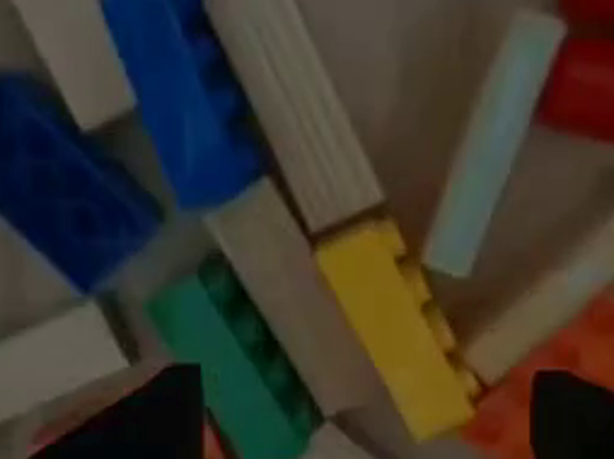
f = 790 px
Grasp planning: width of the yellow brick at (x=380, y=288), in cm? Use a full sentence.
Edge to edge, the yellow brick at (x=380, y=288) spans 1.9 centimeters.
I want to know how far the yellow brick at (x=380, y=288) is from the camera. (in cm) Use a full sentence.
The range from the camera to the yellow brick at (x=380, y=288) is 21.2 centimeters.
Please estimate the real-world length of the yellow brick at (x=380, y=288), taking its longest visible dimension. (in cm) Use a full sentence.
A ruler laid along the yellow brick at (x=380, y=288) would read about 6.2 centimeters.
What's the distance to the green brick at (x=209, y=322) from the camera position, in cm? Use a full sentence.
In this image, the depth of the green brick at (x=209, y=322) is roughly 22.6 centimeters.
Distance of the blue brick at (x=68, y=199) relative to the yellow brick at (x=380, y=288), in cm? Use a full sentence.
In the real scene, the yellow brick at (x=380, y=288) and the blue brick at (x=68, y=199) are separated by 9.6 centimeters, point to point.
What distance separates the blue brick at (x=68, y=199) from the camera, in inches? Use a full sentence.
From the lens, the blue brick at (x=68, y=199) is about 9.1 inches away.
